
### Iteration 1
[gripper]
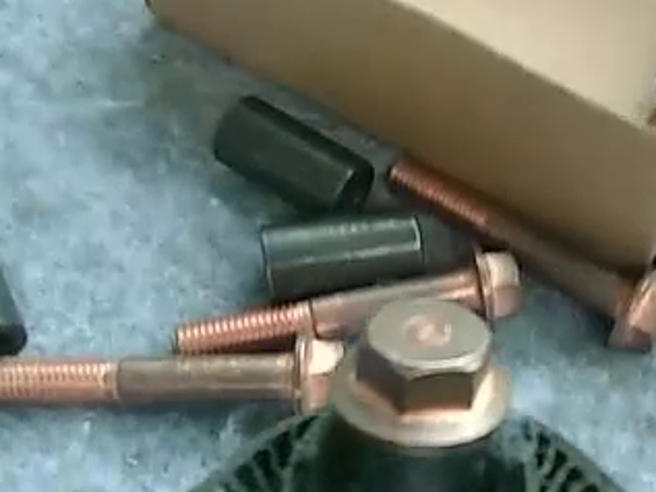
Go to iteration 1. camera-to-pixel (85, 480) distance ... 19.2 centimeters.
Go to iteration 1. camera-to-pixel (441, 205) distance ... 21.8 centimeters.

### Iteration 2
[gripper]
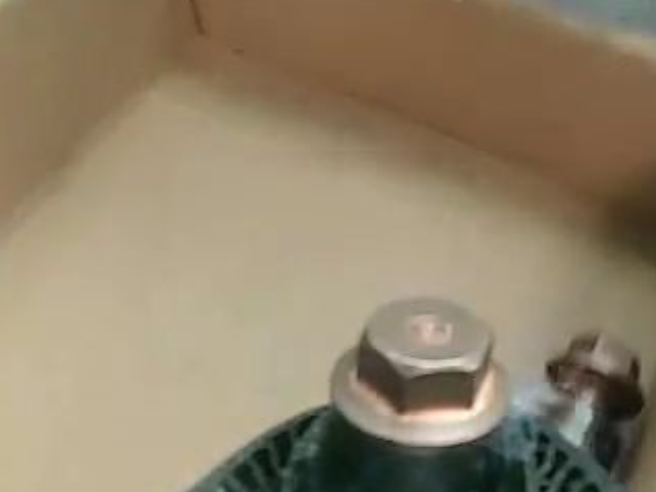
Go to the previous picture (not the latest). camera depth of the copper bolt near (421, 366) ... 10.3 centimeters.
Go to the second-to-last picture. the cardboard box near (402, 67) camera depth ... 20.6 centimeters.
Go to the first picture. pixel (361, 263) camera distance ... 20.1 centimeters.
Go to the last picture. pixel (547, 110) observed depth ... 20.6 centimeters.
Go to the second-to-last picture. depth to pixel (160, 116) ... 24.0 centimeters.
